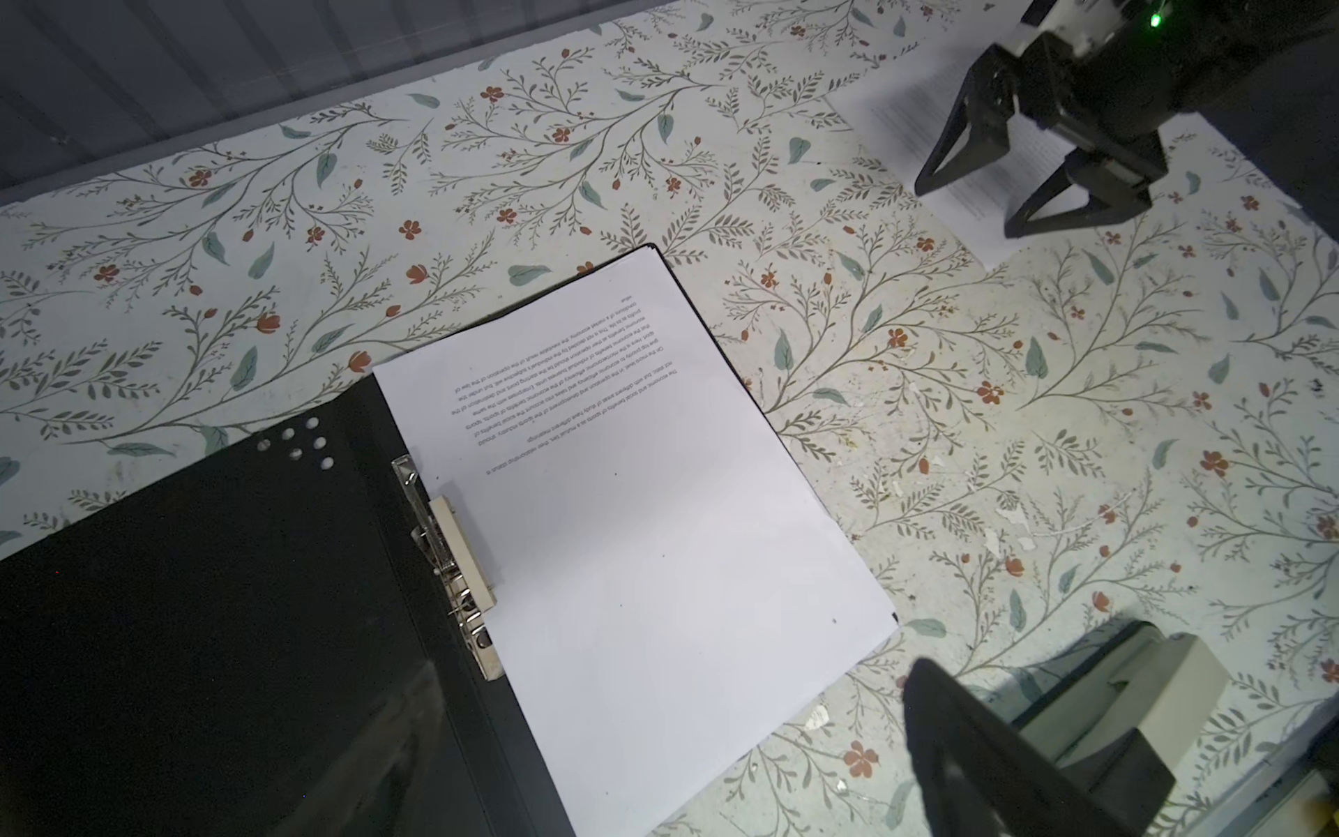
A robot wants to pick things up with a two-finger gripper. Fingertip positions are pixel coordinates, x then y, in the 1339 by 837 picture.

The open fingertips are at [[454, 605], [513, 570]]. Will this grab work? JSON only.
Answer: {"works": true}

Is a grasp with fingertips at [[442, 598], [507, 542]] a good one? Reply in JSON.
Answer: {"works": true}

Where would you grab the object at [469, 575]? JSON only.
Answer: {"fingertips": [[444, 569], [492, 539]]}

